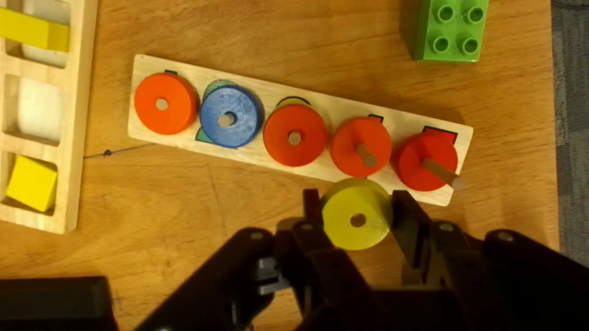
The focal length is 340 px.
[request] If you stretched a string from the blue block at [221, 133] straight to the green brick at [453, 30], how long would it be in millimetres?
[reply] 148 millimetres.
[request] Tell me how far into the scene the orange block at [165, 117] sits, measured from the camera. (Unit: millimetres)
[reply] 210 millimetres.
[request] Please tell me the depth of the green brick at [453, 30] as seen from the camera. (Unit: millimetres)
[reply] 189 millimetres.
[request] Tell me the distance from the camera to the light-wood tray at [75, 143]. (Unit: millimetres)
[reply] 226 millimetres.
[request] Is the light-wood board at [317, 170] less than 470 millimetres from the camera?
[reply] Yes.
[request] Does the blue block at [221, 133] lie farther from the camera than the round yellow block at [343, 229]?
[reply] Yes.
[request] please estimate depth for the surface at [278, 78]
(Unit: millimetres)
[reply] 218 millimetres.
